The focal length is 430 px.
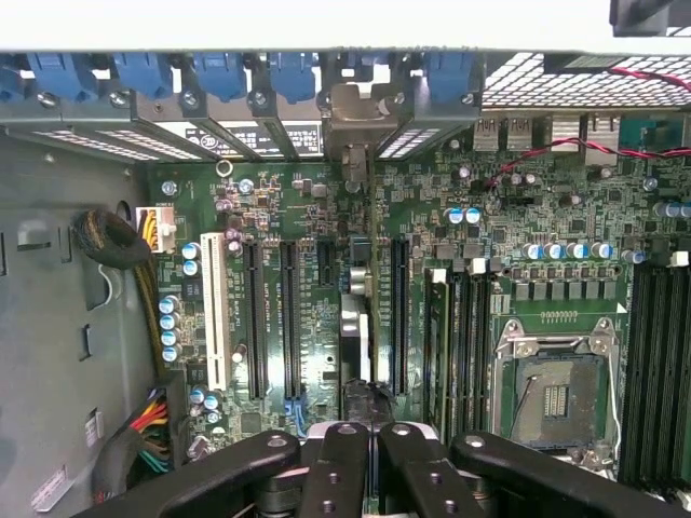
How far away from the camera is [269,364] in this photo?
0.243 metres

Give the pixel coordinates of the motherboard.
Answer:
[314, 216]

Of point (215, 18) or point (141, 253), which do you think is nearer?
point (215, 18)

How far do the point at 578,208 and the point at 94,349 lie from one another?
260 mm

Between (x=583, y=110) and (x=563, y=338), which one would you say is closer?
(x=583, y=110)

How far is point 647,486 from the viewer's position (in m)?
0.258

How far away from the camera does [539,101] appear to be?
0.190 metres

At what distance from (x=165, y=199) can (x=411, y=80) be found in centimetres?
16.0

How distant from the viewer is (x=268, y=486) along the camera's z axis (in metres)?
0.093

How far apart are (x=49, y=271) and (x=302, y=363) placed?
0.134m

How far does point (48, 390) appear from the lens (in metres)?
0.157

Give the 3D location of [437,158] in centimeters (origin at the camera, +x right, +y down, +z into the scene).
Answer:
(5.2, -5.9, 23.5)

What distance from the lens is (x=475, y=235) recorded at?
240mm

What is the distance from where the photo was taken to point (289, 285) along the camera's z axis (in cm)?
23.9

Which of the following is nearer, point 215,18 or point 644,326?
point 215,18

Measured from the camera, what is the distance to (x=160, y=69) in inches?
4.36

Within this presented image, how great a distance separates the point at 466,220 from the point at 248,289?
0.126m

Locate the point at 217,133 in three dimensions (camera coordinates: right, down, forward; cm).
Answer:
(-4.6, -4.7, 15.3)
